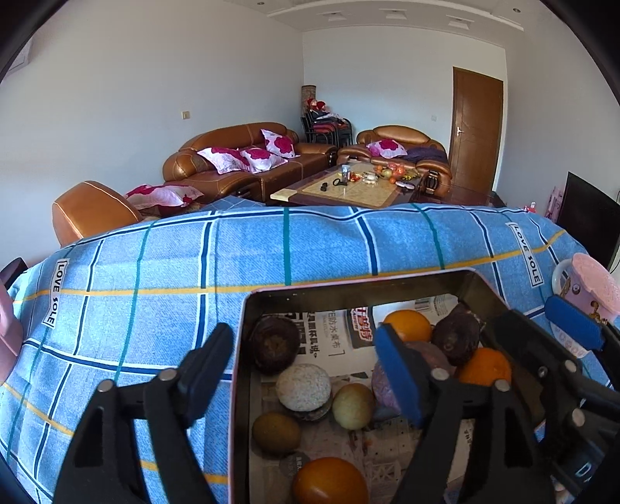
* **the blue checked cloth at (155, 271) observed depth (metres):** 0.205
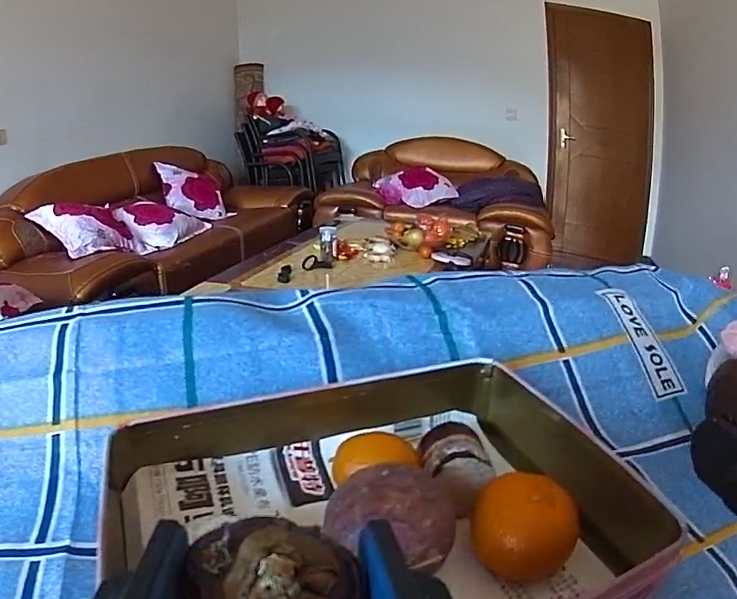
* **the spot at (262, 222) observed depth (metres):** 2.893
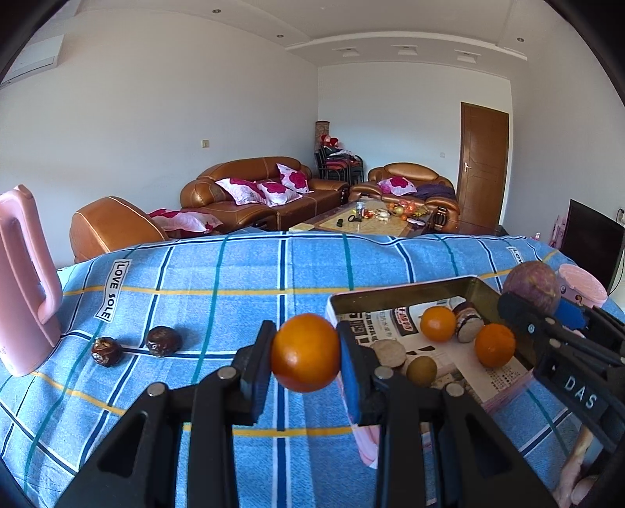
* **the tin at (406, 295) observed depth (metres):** 0.243
